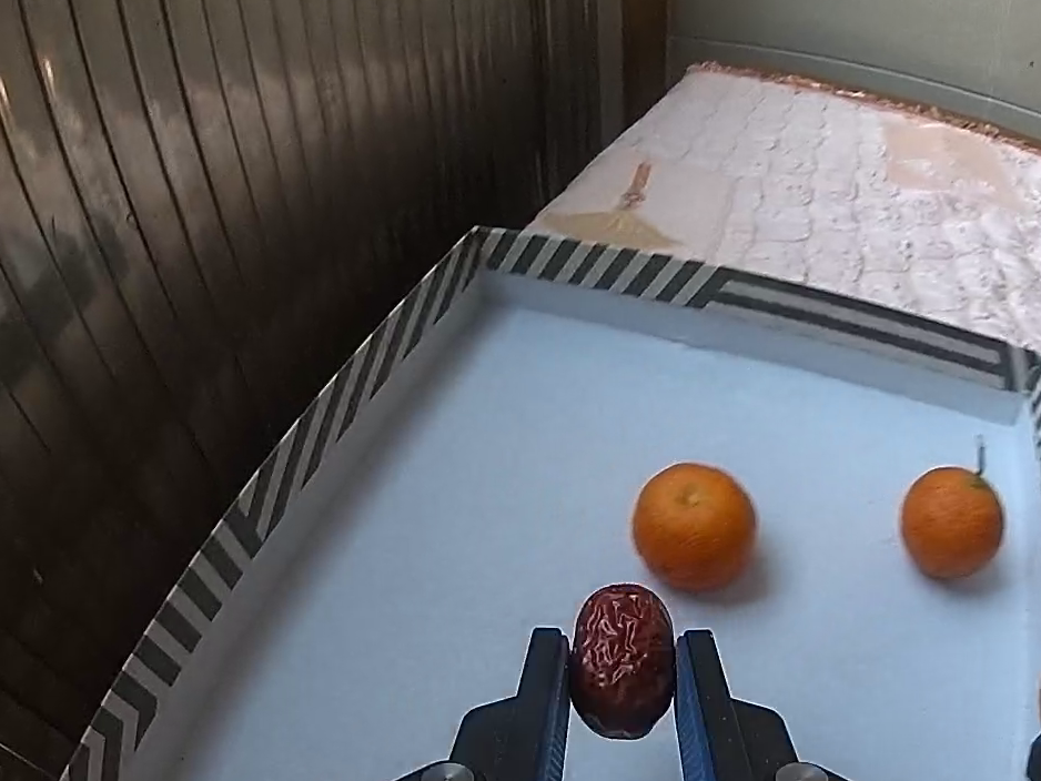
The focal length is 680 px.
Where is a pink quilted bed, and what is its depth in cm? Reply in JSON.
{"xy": [1016, 244], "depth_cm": 33.6}
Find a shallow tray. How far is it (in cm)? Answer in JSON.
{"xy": [272, 488], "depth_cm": 17.6}
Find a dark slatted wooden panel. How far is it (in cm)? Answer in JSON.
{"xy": [128, 211], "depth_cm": 20.9}
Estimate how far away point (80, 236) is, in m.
0.190
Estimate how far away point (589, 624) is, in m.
0.122
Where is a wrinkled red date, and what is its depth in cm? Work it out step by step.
Pixel: (622, 660)
Edge pixels: (622, 584), (622, 739)
Size in pixels = 739 − 584 = 155 px
Real size ≈ 2.9 cm
Distance = focal length × real size ÷ size in pixels = 680 × 2.9 ÷ 155 = 12.7 cm
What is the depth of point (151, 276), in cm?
23.3
